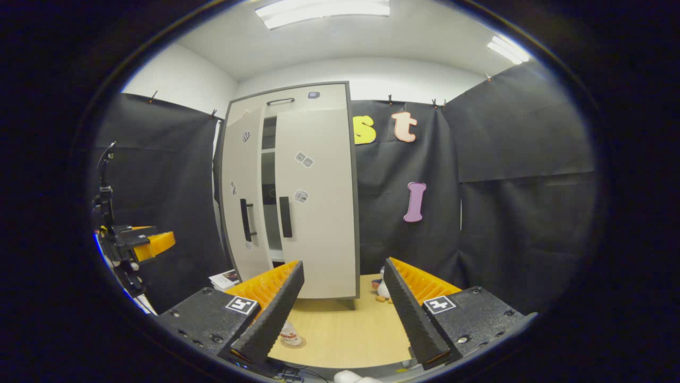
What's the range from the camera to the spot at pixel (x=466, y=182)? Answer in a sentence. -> Relative to the camera, the spot at pixel (x=466, y=182) sits at a depth of 37.8 in.
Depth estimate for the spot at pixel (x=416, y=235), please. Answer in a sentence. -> Relative to the camera, the spot at pixel (x=416, y=235) sits at a depth of 42.8 in.
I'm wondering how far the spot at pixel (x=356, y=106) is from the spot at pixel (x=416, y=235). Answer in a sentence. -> The real-world distance between the spot at pixel (x=416, y=235) and the spot at pixel (x=356, y=106) is approximately 44.7 in.
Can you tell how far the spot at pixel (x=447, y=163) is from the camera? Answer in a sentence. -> The depth at the spot at pixel (x=447, y=163) is 40.6 in.
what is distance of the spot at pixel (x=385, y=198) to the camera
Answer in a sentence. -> The spot at pixel (x=385, y=198) appears at a camera distance of 43.2 in.
